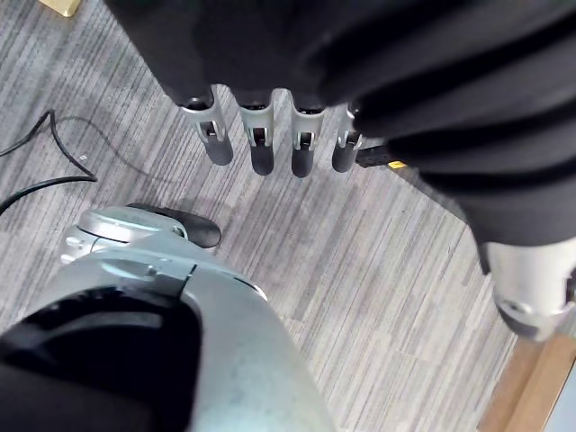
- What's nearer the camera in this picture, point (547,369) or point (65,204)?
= point (65,204)
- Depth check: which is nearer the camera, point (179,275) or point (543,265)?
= point (543,265)
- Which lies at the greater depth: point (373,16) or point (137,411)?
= point (137,411)
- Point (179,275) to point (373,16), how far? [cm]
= 14.0
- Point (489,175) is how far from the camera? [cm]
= 6.8
